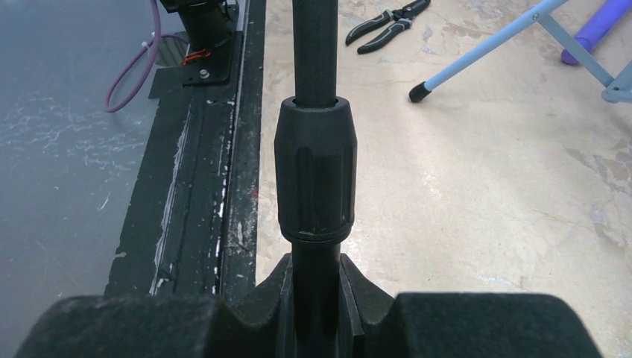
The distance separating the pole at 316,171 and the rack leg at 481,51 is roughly 34.7 cm.
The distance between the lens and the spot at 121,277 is 32.7 cm.
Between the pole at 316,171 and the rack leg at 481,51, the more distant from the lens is the rack leg.
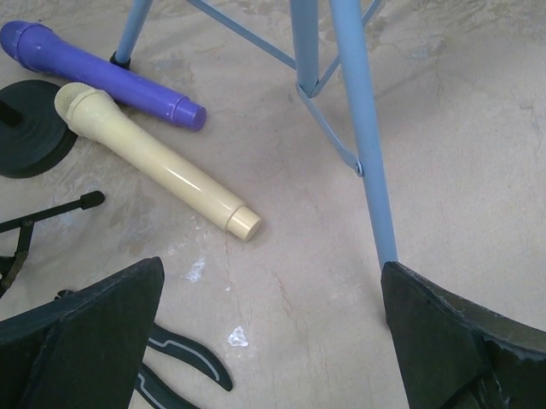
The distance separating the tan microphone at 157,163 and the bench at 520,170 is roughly 33.2 cm.
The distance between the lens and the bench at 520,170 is 32.5 cm.
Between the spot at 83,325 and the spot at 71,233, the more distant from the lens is the spot at 71,233.
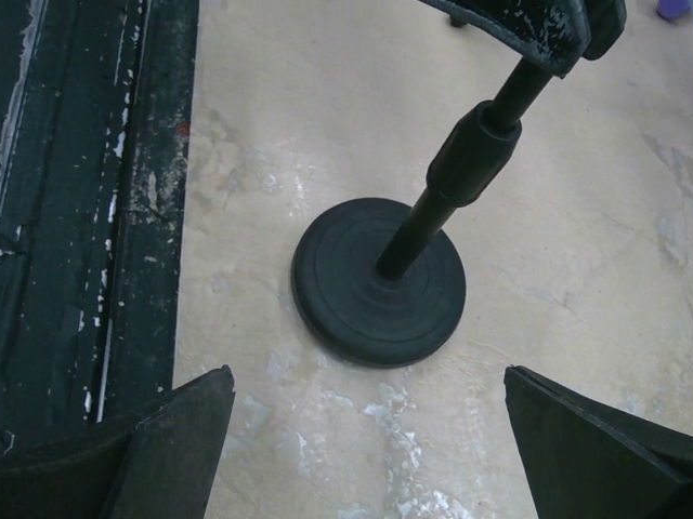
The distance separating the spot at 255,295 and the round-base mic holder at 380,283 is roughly 7.7 cm.
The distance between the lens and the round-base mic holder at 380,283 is 28.7 cm.
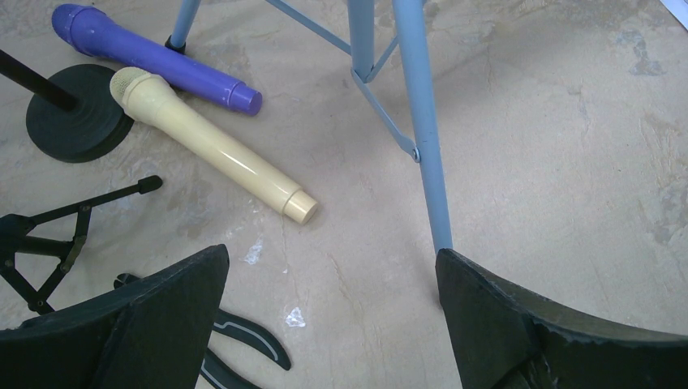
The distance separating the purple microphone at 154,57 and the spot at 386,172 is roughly 25.9 cm.
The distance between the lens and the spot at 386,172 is 33.5 cm.
